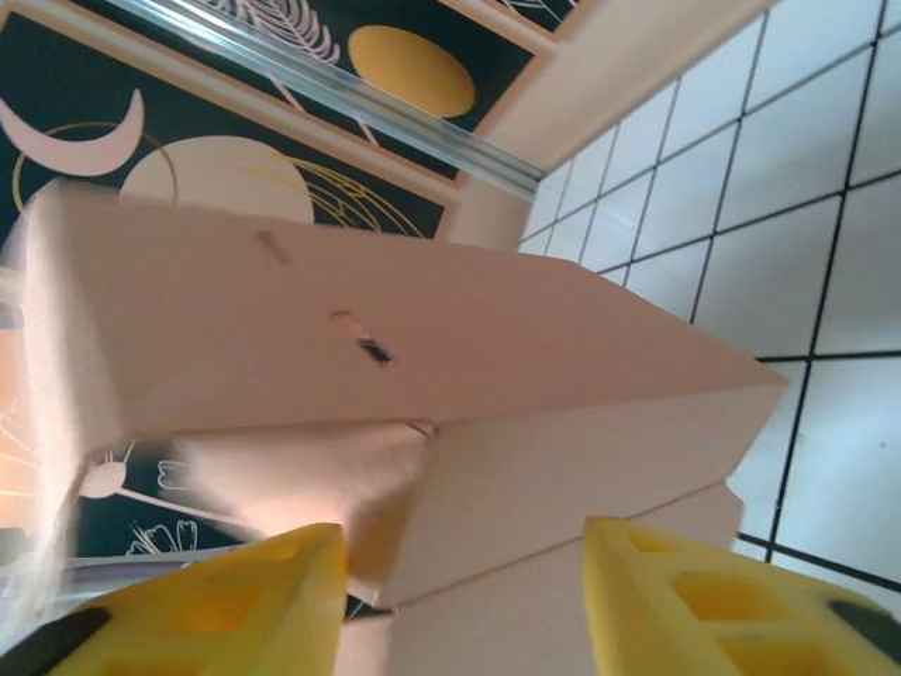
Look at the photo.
Query: What is the Euclidean distance from the gripper fingertips to the paper box at pixel (561,402)?
Result: 4.0 cm.
